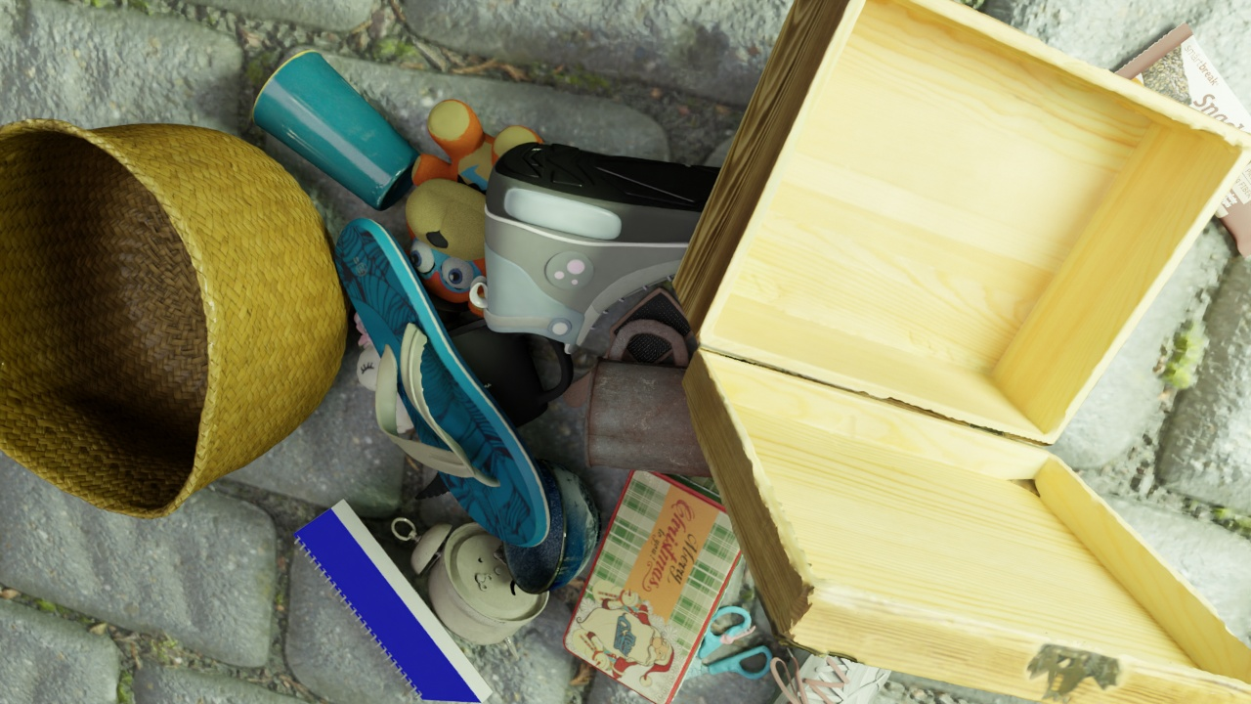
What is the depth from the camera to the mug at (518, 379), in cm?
74.8
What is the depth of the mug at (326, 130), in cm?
73.5
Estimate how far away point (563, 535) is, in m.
0.745
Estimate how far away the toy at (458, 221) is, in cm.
72.0
